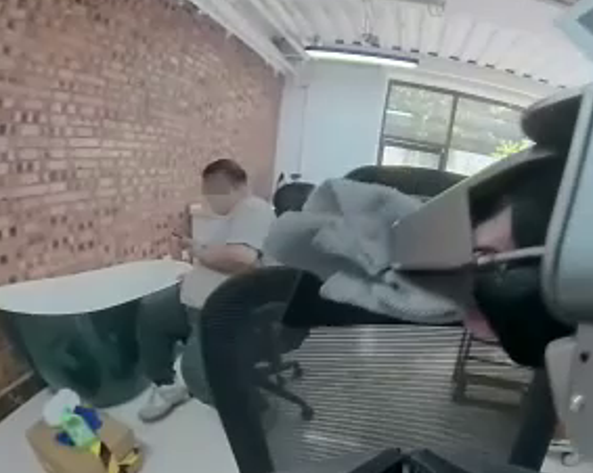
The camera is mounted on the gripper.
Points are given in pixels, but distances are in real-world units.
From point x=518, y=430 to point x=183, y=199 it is 9.0 feet.
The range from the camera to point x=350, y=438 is 1.0 feet.
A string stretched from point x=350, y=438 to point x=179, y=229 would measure 8.5 feet.
